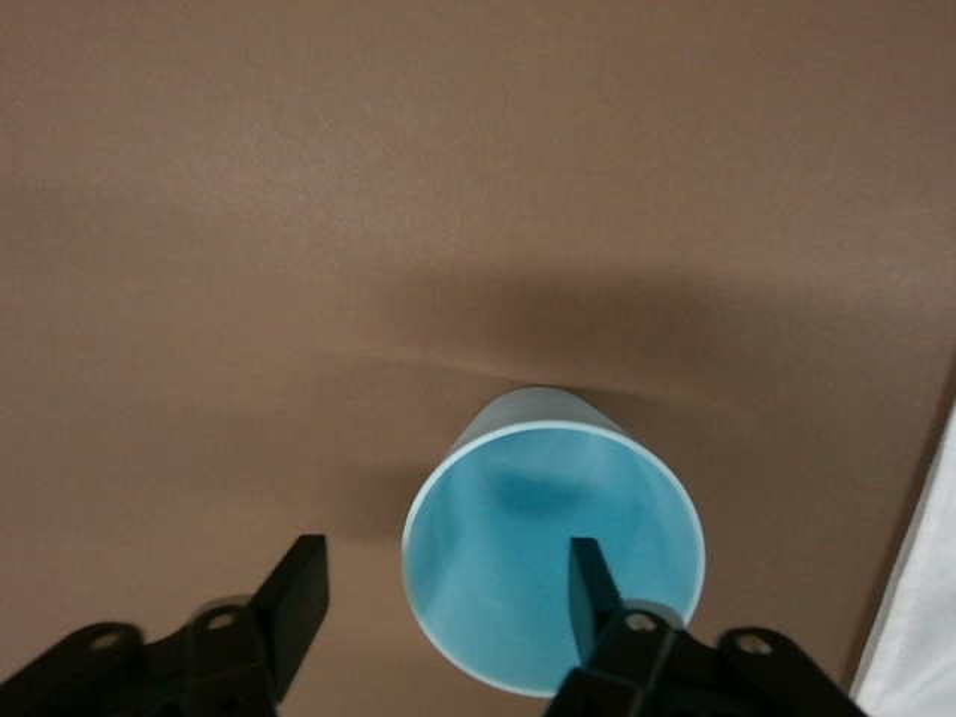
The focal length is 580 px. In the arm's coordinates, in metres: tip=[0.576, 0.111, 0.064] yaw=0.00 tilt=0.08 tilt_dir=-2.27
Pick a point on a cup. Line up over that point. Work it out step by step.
Cup: at (517, 577)
Where the gripper would land: (446, 583)
Offset right in the picture ≈ 0.021 m
Offset up in the picture ≈ -0.015 m
Picture right, in the arm's axes = (cos(yaw), sin(yaw)) = (cos(0.00), sin(0.00)) = (1.000, 0.000)
Picture up, in the arm's axes = (-sin(yaw), cos(yaw)) = (0.000, 1.000)
Move = offset right · picture right + offset up · picture up = 0.021 · (1.000, 0.000) + (-0.015) · (0.000, 1.000) = (0.021, -0.015) m
Goal = tip + move = (0.576, 0.111) + (0.021, -0.015) = (0.597, 0.096) m
Distance to move = √(0.021² + (-0.015)²) = 0.026 m
Lined up to begin with (within 0.02 m)? 0.026 ≥ 0.02, so no
